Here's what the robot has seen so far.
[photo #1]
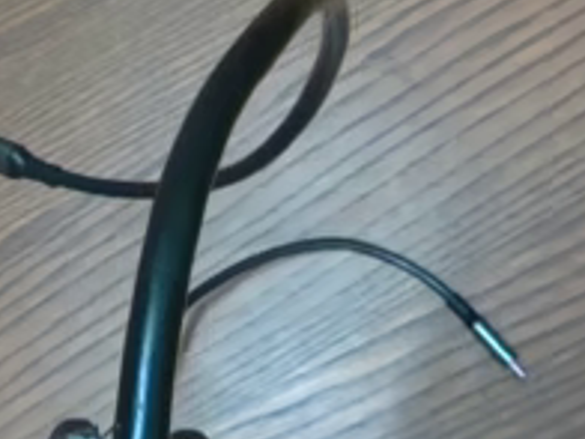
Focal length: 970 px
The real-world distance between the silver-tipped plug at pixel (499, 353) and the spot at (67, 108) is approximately 227 mm.
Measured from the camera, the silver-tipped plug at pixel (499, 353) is 432 mm away.
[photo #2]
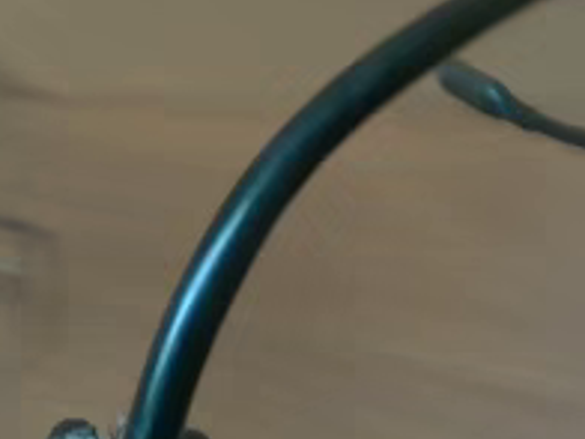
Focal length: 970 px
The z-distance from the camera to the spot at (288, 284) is 647 mm.
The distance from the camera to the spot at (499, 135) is 604 mm.
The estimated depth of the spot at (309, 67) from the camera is 658 mm.
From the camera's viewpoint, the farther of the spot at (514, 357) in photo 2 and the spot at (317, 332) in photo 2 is the spot at (317, 332) in photo 2.
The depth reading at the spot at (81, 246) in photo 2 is 800 mm.
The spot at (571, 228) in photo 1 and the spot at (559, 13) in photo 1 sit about 97 mm from each other.
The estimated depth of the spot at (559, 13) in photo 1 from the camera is 450 mm.
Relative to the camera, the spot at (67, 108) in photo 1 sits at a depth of 464 mm.
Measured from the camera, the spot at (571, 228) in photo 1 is 437 mm away.
